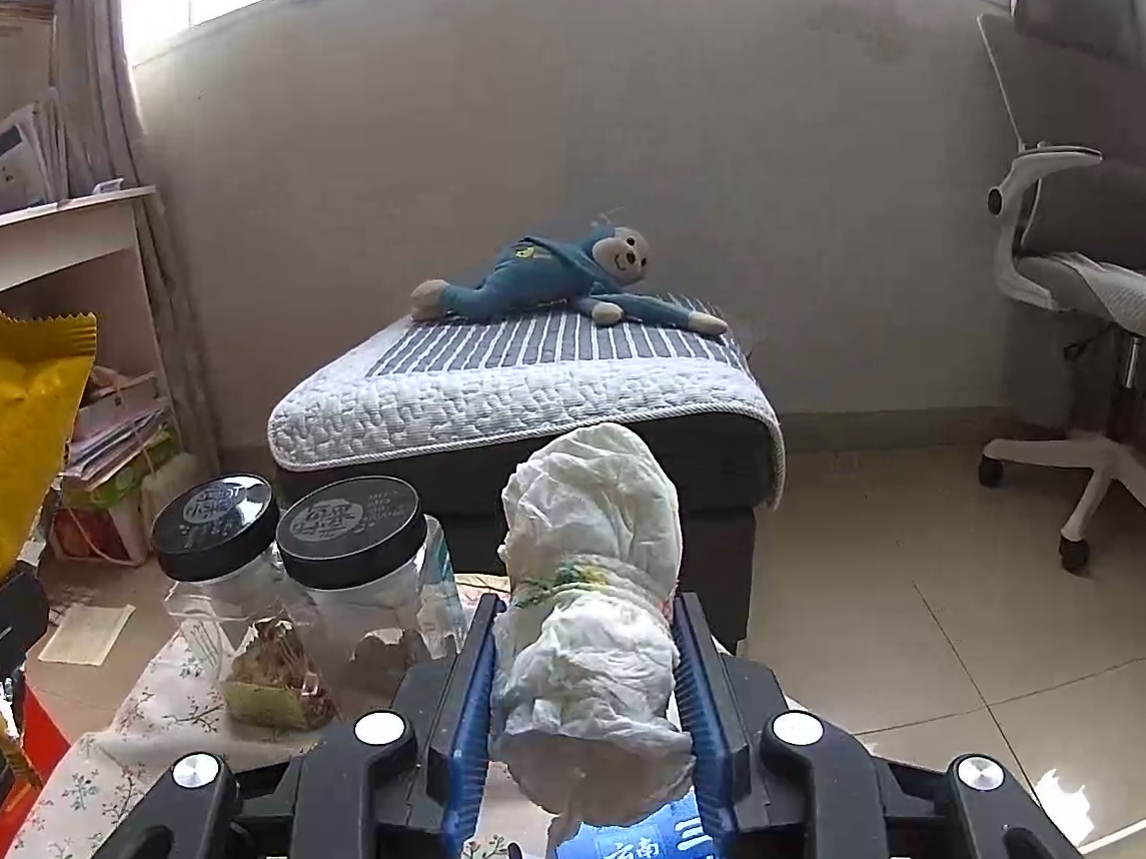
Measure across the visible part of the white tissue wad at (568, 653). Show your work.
Real span ~ 3.0 cm
Opposite edges: (496, 657), (676, 648)
Span in pixels = sqrt((676 - 496)**2 + (657 - 648)**2) = 180 px
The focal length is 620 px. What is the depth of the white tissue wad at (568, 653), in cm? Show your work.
Depth = focal length * real span / span in pixels = 620 * 3.0 / 180 = 10.3 cm
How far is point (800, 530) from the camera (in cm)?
103.2
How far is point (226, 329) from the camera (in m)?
1.183
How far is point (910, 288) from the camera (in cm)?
114.2
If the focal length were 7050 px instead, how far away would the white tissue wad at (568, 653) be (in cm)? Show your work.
Depth = focal length * real span / span in pixels = 7050 * 3.0 / 180 = 117.5 cm
